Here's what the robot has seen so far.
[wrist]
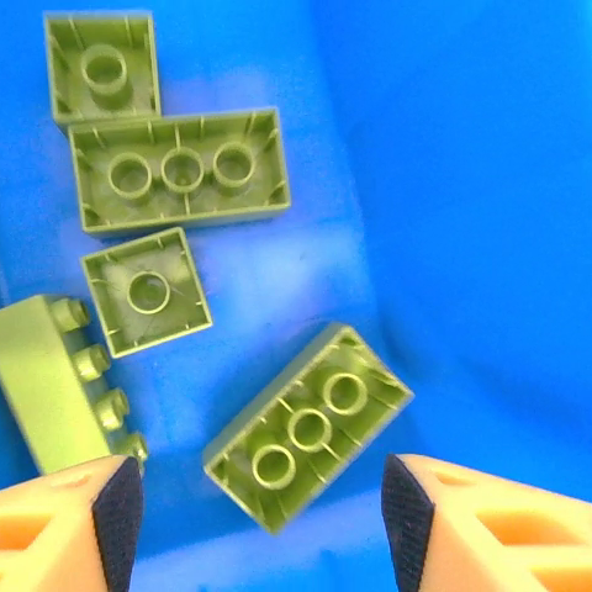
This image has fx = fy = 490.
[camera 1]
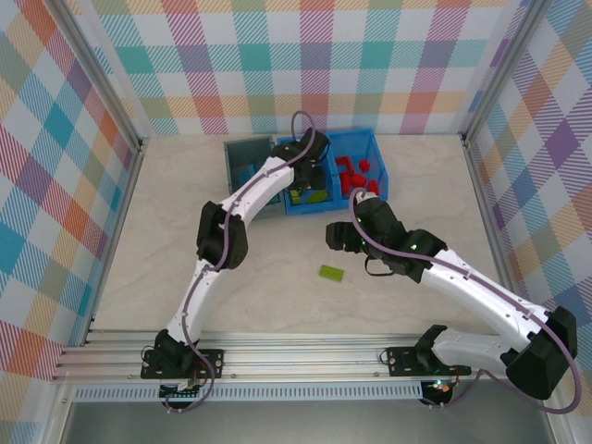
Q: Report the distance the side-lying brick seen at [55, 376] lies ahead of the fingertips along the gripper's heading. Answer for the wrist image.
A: 1.6 inches.
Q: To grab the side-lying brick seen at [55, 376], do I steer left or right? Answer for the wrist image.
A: Left.
